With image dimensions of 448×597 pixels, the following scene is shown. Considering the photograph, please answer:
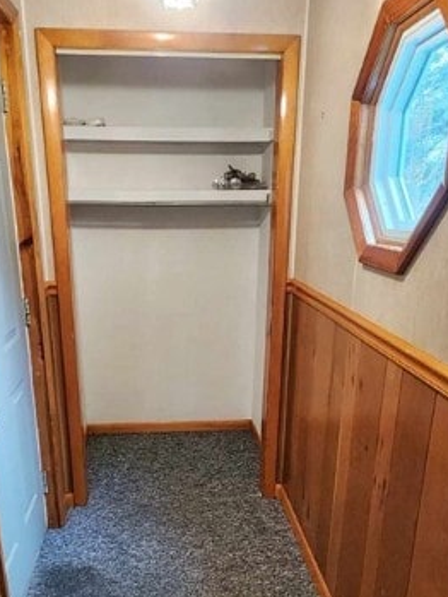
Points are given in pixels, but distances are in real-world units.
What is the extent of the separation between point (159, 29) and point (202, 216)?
1048 millimetres

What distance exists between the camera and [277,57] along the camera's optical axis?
2.47 meters

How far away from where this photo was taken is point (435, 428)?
1204 mm

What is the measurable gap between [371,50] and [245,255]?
1.68m

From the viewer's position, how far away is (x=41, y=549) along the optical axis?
7.07ft

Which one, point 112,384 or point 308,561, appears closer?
point 308,561

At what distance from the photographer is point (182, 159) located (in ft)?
10.2

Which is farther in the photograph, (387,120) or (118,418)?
(118,418)

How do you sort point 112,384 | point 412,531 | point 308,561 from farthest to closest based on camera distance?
point 112,384 > point 308,561 > point 412,531

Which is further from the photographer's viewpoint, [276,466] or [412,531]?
[276,466]

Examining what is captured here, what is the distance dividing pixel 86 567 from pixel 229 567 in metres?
0.62

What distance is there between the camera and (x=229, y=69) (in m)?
3.05

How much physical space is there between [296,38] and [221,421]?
2185 millimetres

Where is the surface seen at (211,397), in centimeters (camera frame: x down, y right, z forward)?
(69, -9, 346)

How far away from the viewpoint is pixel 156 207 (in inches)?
124

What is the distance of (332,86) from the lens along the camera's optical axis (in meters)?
2.12

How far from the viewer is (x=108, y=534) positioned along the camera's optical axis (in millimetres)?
2285

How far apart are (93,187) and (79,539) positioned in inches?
73.5

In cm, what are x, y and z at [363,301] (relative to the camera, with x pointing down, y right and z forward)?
(3, 43, 170)

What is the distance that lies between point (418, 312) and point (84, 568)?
1.69 m

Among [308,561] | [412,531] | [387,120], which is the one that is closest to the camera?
[412,531]

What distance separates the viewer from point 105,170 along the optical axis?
307 centimetres

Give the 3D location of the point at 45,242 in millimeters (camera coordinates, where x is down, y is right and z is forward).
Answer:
(-224, -805, 2392)
